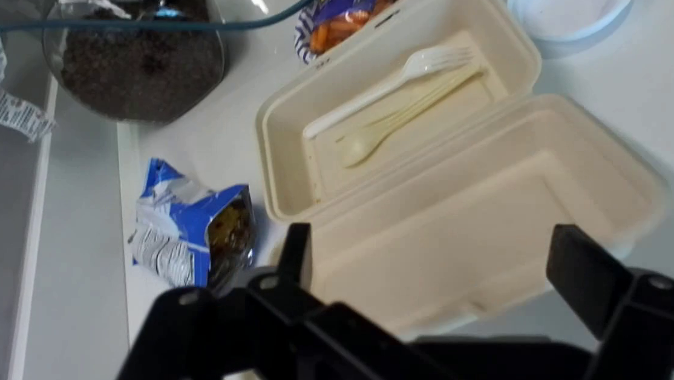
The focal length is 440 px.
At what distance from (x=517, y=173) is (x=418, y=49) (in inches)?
6.50

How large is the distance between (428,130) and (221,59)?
37.2 cm

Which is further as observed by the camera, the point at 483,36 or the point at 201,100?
the point at 201,100

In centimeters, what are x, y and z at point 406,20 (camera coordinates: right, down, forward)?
(6.2, -14.9, 39.2)

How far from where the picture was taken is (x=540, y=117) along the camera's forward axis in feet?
1.00

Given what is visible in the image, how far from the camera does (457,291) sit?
304mm

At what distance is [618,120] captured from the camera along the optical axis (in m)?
0.29

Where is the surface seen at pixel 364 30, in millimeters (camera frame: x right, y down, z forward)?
(24, -141, 395)

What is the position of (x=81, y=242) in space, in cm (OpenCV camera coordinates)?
(-31.9, 6.5, 56.1)

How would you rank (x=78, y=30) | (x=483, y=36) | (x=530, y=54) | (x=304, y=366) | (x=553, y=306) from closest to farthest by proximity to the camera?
(x=304, y=366)
(x=553, y=306)
(x=530, y=54)
(x=483, y=36)
(x=78, y=30)

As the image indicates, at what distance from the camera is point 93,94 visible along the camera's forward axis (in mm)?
594

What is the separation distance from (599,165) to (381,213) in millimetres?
158

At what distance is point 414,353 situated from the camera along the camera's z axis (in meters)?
0.08

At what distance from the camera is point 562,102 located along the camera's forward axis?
28.9cm

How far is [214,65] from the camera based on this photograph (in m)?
0.63

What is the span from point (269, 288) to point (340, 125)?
1.163ft

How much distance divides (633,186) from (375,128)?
226 mm

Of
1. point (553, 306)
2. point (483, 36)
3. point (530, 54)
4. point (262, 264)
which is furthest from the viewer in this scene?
point (262, 264)

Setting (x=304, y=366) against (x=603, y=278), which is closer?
(x=304, y=366)

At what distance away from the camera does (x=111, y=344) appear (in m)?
0.49

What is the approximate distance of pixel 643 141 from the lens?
0.28 meters

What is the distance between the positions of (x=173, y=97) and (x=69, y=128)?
0.20 m

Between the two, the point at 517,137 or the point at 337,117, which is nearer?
the point at 517,137
